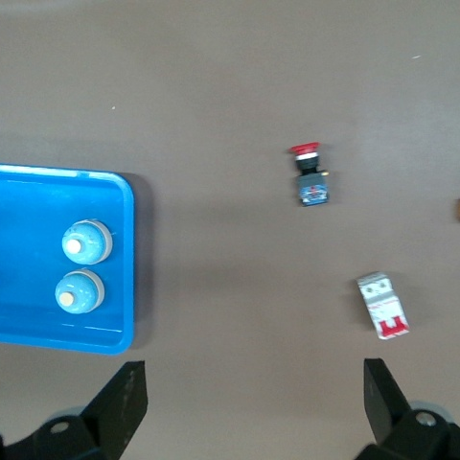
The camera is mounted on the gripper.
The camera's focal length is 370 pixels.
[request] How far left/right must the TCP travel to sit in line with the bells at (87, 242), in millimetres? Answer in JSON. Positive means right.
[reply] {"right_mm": -246}
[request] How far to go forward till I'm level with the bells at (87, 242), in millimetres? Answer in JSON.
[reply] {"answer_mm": 343}
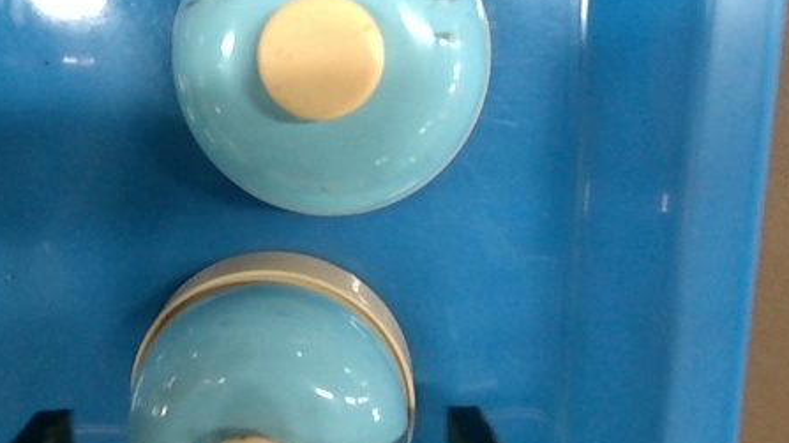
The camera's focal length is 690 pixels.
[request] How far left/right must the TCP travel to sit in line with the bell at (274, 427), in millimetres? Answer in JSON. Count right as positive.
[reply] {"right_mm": 5}
